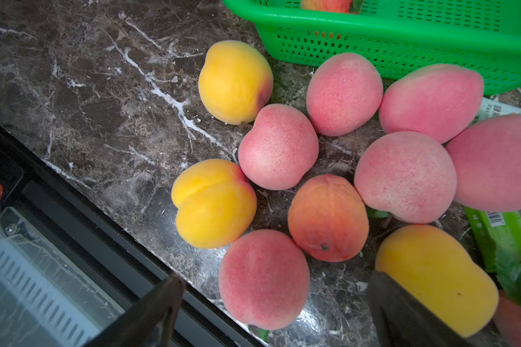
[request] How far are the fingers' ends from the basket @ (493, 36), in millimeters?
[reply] Approx. 222 mm.
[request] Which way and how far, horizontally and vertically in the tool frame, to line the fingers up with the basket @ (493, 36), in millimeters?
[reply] Right 160 mm, up 108 mm.
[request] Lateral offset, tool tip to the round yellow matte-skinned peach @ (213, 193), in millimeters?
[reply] Left 57 mm.
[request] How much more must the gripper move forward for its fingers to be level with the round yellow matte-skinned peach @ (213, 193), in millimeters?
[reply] Approx. 81 mm.
